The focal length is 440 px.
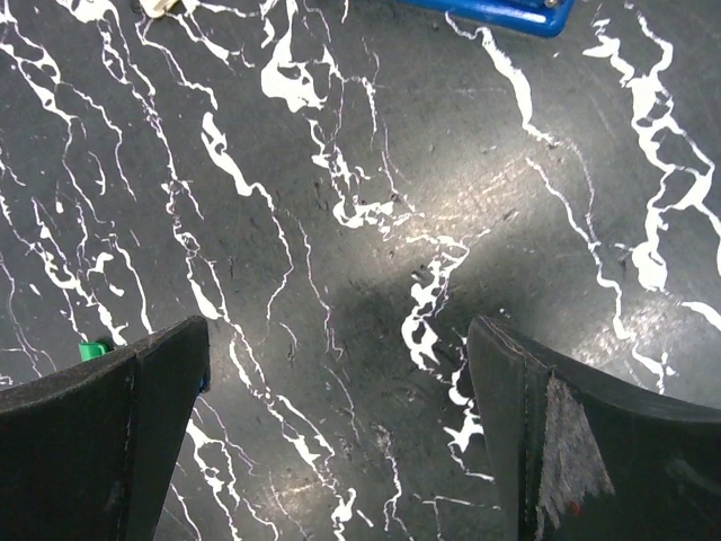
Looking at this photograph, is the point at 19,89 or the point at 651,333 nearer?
the point at 651,333

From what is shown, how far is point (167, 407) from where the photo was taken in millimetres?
114

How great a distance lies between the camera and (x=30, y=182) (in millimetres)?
287

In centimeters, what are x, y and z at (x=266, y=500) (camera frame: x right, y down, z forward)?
(-5.5, 13.0, 25.3)

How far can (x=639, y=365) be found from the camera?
192 millimetres

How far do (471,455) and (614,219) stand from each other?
12.9 centimetres

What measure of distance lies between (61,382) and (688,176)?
0.23 meters

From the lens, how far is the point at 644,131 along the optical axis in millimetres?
185

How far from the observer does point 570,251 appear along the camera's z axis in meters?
0.20

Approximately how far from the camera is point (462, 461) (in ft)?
0.72

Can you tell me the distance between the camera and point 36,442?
67 millimetres

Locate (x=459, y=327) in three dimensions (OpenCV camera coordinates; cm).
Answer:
(4.7, 2.5, 21.4)

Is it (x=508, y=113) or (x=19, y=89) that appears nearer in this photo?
(x=508, y=113)

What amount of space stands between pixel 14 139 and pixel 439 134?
10.93 inches

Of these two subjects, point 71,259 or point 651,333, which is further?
point 71,259

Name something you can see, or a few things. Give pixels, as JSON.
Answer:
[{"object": "green cap", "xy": [90, 351]}]

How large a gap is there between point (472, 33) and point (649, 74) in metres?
0.08

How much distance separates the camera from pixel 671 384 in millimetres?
189
